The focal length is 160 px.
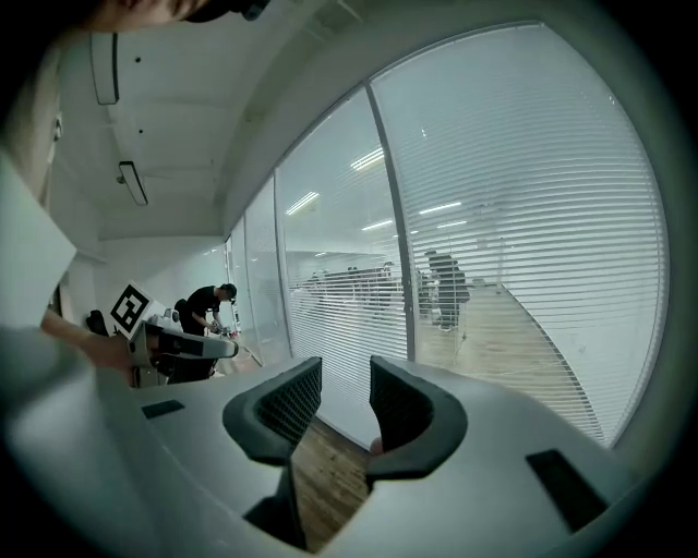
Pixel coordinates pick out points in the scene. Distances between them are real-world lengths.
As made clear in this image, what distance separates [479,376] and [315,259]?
40.04 inches

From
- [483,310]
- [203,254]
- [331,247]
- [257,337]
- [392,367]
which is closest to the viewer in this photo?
[392,367]

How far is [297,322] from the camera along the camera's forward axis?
4.183ft

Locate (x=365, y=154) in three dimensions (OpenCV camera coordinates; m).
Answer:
(0.086, -0.611, 0.699)

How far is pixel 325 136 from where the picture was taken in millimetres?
867

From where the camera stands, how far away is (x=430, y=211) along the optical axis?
55.3 cm

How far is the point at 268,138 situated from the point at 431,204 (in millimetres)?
1338

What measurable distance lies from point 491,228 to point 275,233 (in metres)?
1.464

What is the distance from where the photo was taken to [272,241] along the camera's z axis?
143.2cm

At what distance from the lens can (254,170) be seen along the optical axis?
4.431 ft

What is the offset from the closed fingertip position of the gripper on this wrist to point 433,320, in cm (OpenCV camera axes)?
(33.3, 11.1, 47.6)

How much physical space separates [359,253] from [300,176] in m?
0.797

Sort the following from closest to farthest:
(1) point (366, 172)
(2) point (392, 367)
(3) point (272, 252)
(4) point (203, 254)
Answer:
(2) point (392, 367), (1) point (366, 172), (3) point (272, 252), (4) point (203, 254)

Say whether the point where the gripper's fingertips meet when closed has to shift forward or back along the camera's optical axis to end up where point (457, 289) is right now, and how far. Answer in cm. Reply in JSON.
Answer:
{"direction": "forward", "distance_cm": 41.1}

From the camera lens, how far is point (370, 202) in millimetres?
722

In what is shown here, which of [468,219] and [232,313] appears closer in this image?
[468,219]

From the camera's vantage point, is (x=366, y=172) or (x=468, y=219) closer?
(x=468, y=219)

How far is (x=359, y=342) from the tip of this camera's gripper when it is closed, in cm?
80.1

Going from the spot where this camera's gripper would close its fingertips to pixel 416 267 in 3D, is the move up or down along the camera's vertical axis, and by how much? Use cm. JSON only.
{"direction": "up", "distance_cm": 9.5}

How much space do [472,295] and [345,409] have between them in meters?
1.119

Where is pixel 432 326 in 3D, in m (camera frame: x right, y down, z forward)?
(0.324, 0.186, 0.586)

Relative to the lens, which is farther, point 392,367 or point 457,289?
point 457,289

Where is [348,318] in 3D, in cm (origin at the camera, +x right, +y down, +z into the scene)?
(0.0, 22.3, 89.0)

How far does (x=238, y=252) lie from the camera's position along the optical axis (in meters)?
2.430

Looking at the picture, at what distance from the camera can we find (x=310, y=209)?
3.360ft

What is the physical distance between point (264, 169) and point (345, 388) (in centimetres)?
200.9

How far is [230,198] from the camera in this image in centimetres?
177.6
